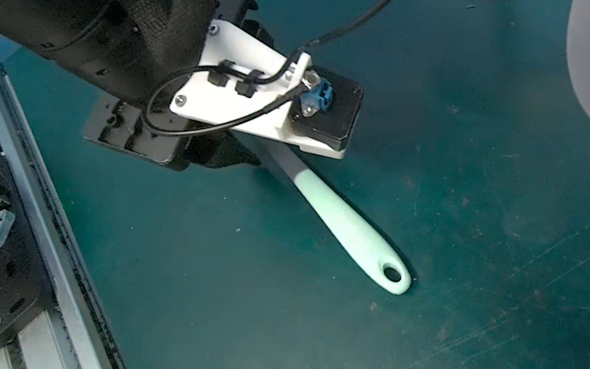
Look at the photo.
Prompt: More than 65 cm between the camera and point (418, 112)? Write 1 for yes and 0 for no.
Response: 0

Prompt: Please report the distance between the lens and point (276, 81). Roughly is fine.
Response: 22 cm

Prompt: depth from camera for point (362, 172)
Roughly is fine.
Response: 31 cm

